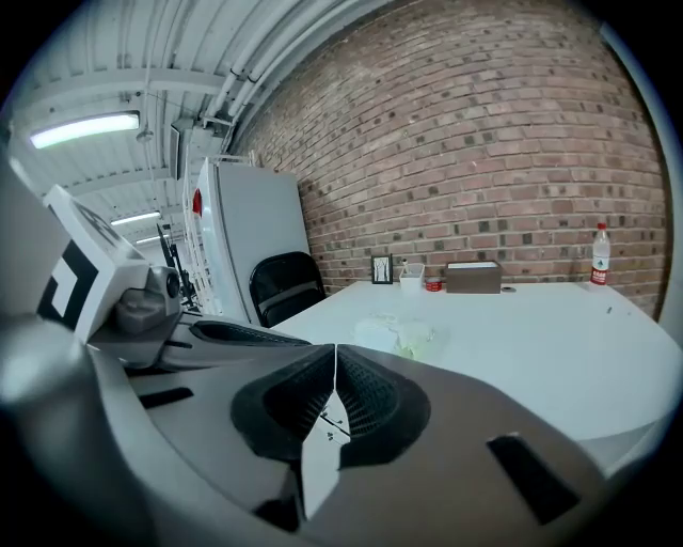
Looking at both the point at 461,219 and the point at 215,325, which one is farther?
the point at 461,219

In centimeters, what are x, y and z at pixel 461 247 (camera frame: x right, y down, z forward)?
(49.3, -9.1, 56.6)

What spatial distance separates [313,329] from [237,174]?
0.801m

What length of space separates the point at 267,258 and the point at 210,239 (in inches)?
12.25

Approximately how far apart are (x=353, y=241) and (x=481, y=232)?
613mm

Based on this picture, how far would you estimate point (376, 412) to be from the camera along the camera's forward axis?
62mm

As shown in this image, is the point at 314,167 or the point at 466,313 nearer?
the point at 466,313

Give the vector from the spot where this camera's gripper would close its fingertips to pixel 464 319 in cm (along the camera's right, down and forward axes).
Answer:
(34.1, 8.3, 25.6)

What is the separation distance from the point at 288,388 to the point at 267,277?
0.765 metres

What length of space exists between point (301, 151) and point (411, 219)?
86.5 cm

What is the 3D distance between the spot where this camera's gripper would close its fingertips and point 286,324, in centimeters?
51.7

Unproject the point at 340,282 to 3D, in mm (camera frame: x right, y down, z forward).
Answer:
(1, 82, 1025)

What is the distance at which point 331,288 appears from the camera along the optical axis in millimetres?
1094

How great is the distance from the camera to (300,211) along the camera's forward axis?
969mm

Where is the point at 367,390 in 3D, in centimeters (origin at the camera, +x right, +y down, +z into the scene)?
(1.4, 6.1, 7.0)

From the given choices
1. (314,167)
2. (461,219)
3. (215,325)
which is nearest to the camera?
(215,325)

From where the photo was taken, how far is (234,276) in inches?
26.11

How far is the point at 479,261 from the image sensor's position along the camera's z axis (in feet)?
1.735

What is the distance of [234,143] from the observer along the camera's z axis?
1.526 metres

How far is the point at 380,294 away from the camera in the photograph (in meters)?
0.678

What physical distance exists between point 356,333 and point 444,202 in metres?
0.607

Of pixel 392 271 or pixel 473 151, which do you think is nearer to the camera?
pixel 473 151

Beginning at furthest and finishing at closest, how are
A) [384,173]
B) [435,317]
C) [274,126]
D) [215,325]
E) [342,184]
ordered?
[274,126] > [342,184] > [384,173] > [435,317] > [215,325]

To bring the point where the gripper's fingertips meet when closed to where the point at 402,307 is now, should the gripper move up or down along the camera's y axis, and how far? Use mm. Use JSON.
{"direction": "down", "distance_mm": 75}

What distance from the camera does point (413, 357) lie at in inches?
10.62

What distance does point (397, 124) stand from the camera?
56.3 centimetres

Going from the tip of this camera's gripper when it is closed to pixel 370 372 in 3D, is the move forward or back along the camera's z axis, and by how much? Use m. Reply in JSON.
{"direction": "back", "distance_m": 0.037}
